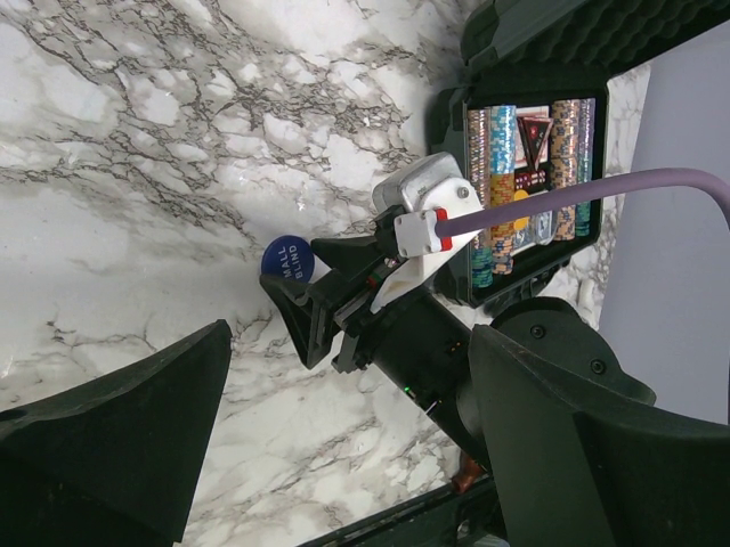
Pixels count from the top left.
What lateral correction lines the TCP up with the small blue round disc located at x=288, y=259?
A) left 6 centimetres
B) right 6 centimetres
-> A
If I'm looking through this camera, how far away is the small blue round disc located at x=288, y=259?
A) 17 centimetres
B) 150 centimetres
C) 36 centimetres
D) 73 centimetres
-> C
